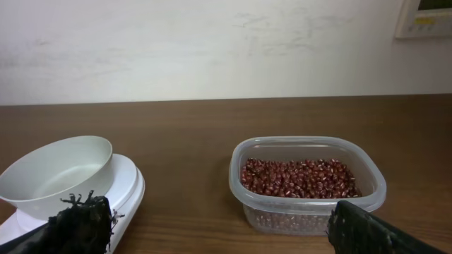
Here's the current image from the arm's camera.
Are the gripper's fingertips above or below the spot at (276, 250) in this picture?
Above
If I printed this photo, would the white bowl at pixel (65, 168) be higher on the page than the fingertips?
Yes
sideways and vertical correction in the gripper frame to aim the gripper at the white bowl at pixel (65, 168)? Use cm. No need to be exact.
Left by 23 cm / down by 12 cm
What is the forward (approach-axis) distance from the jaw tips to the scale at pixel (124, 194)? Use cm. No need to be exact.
16 cm
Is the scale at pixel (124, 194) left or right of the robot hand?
Left
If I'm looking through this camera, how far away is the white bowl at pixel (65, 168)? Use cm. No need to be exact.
32 cm
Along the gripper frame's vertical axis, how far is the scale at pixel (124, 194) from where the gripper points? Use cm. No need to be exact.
Down by 13 cm
